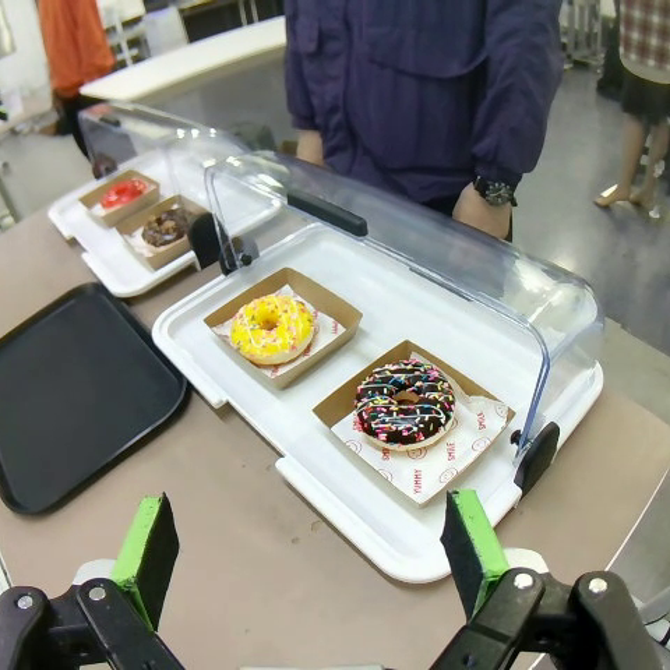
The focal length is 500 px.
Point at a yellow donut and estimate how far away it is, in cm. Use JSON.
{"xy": [274, 328], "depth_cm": 55.8}
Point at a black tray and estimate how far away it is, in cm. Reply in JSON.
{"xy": [76, 387], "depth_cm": 57.4}
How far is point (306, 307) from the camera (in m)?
0.574
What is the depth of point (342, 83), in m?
0.740
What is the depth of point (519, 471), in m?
0.389
